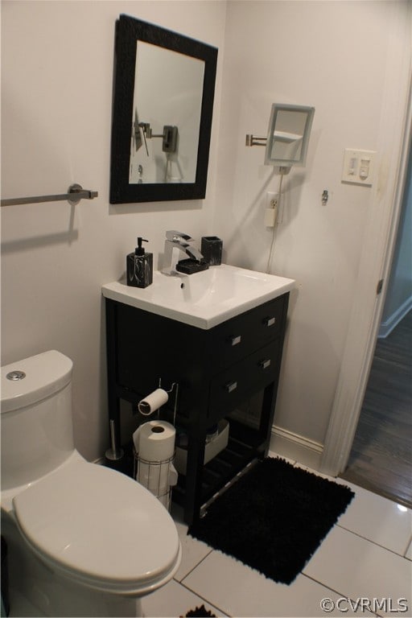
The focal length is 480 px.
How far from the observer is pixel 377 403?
274cm

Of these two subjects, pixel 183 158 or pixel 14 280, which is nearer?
pixel 14 280

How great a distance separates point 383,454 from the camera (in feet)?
7.48

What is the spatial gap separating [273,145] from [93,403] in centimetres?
120

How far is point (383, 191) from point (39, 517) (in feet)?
4.98

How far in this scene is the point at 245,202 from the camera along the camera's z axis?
2.09 meters

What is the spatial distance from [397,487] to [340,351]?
2.15ft

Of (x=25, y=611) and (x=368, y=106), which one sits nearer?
(x=25, y=611)

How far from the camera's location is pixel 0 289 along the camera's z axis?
1.42 m

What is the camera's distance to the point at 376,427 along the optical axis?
2500 millimetres

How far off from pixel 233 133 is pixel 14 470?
5.06 ft

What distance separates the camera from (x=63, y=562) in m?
1.15

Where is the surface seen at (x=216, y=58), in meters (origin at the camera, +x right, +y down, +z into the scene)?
(0.04, -1.01, 1.94)

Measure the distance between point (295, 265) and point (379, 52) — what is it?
82cm

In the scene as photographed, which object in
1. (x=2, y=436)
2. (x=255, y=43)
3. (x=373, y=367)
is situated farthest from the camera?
(x=373, y=367)

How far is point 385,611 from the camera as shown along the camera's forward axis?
4.94ft

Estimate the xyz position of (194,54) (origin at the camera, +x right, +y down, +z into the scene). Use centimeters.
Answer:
(-4, -97, 183)

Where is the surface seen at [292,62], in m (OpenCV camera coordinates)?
(0.33, -0.95, 1.84)

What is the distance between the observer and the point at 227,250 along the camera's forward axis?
221cm

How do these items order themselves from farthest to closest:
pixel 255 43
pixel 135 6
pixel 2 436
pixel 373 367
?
pixel 373 367 → pixel 255 43 → pixel 135 6 → pixel 2 436

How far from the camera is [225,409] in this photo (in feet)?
5.69

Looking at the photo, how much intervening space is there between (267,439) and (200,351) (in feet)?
2.59
